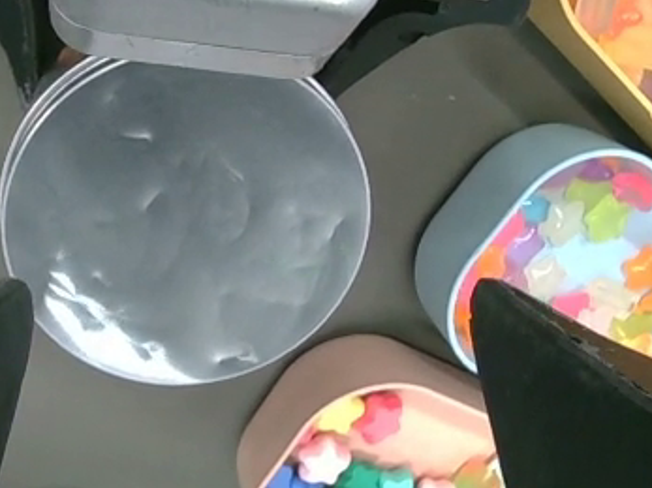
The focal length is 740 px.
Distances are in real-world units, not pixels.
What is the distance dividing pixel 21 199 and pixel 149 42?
0.225ft

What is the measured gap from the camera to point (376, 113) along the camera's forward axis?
0.915ft

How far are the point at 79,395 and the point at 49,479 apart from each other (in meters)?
0.046

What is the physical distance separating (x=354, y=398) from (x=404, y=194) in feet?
0.292

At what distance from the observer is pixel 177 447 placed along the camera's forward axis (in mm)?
324

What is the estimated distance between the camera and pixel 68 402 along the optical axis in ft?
0.979

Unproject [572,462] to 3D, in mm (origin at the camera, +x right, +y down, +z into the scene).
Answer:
(35, 31, 108)

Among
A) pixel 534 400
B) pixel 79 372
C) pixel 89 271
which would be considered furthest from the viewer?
pixel 79 372

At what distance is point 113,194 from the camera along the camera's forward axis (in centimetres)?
15.2

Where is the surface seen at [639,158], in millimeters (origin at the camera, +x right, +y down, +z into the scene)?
(112, -31, 271)

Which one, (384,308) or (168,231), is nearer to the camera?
(168,231)

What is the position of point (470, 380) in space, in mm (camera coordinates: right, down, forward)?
(63, 60, 335)

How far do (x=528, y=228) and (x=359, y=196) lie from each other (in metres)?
0.157

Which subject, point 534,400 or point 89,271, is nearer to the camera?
point 534,400

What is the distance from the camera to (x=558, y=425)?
4.42 inches

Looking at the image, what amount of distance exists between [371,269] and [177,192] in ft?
0.533

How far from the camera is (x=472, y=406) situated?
30.8 centimetres

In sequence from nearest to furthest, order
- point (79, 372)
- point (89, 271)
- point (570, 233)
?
point (89, 271) < point (79, 372) < point (570, 233)

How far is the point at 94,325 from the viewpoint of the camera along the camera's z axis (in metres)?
0.161

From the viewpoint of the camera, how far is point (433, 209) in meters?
0.305

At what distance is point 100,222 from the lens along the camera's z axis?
153mm

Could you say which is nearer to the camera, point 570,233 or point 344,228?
point 344,228

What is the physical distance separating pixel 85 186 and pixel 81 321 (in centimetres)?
3.1
